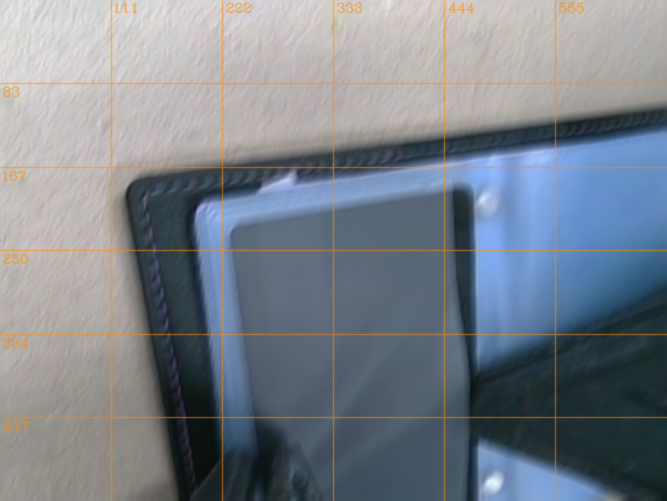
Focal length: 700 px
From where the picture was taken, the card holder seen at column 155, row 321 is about 5.4 inches away.
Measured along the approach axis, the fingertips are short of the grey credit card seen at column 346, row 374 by 0.6 inches.
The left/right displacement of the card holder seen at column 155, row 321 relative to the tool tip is 0.8 inches to the left.
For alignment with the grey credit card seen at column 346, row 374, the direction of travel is right.
